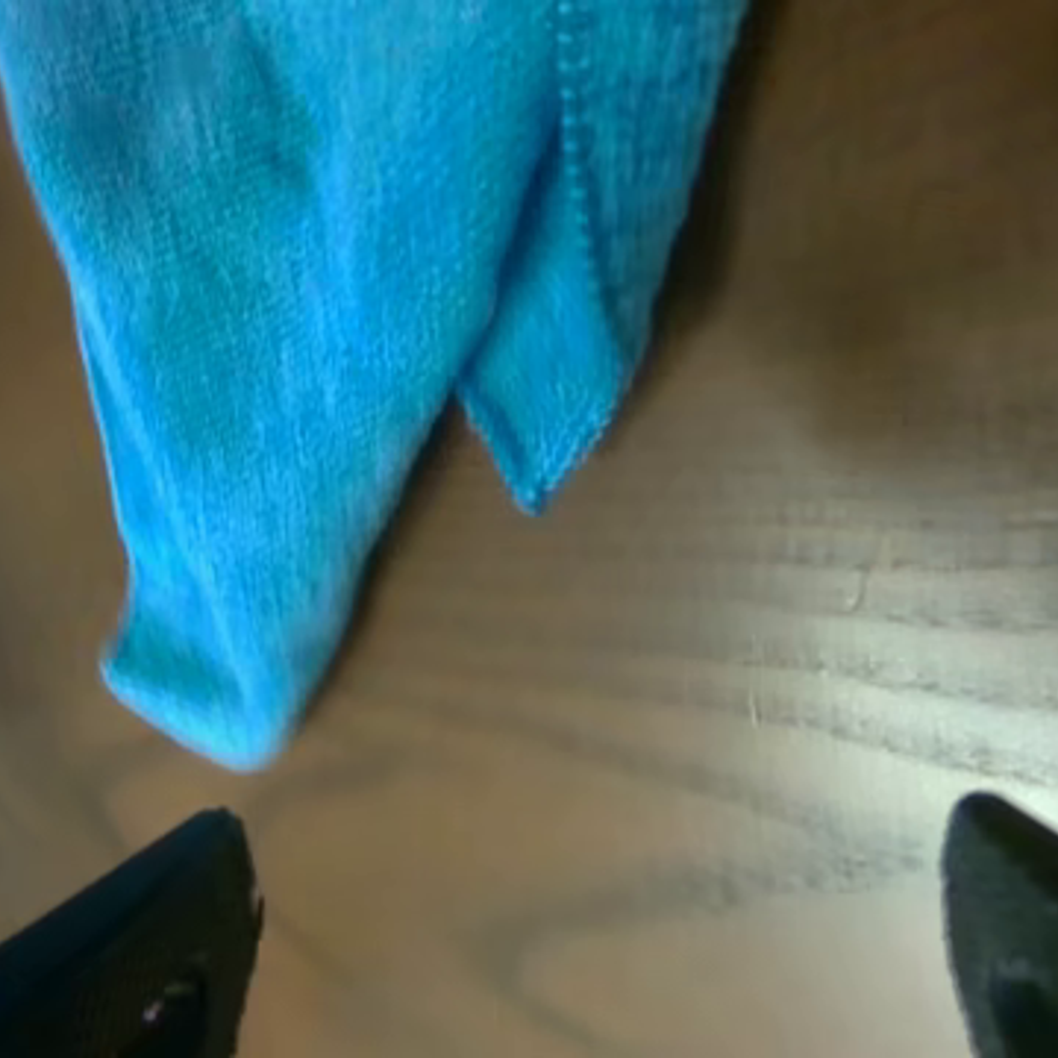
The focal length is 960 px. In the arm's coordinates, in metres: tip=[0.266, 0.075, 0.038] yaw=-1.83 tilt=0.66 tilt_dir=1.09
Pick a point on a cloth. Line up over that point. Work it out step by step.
Cloth: at (362, 186)
Where the gripper would land: (793, 695)
Gap right in the picture ≈ -0.059 m
Gap up in the picture ≈ 0.067 m
Picture right, in the arm's axes = (cos(yaw), sin(yaw)) = (cos(-1.83), sin(-1.83)) = (-0.256, -0.967)
Picture up, in the arm's axes = (-sin(yaw), cos(yaw)) = (0.967, -0.256)
Move = gap right × picture right + gap up × picture up = -0.059 × (-0.256, -0.967) + 0.067 × (0.967, -0.256) = (0.080, 0.040) m
New position = tip + move = (0.266, 0.075) + (0.080, 0.040) = (0.346, 0.115) m
Length of the move = √(0.080² + 0.040²) = 0.089 m
Lined up already (within 0.02 m)? 0.089 ≥ 0.02, so no
